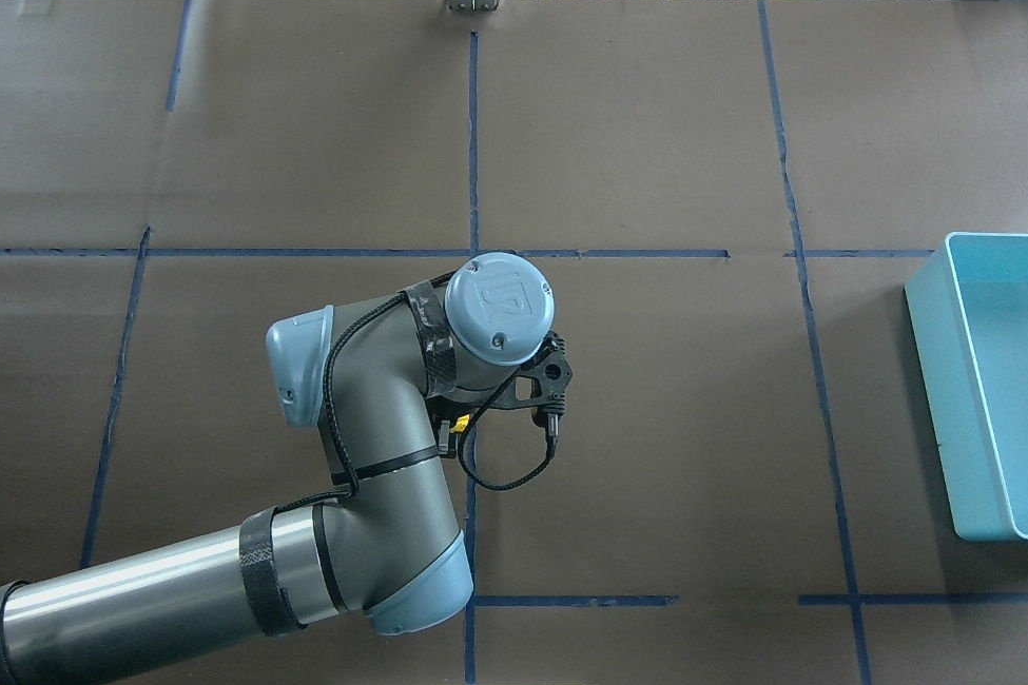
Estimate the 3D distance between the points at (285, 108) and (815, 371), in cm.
74.2
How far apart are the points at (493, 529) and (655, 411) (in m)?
0.223
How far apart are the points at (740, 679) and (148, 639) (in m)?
0.559
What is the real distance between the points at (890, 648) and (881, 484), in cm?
16.6
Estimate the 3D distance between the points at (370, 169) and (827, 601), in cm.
72.1
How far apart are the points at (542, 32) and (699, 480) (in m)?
0.640
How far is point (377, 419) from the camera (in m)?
0.480
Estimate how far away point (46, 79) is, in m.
0.984
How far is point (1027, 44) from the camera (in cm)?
102.1
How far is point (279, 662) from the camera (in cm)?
73.5
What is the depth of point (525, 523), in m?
0.786
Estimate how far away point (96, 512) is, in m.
0.787
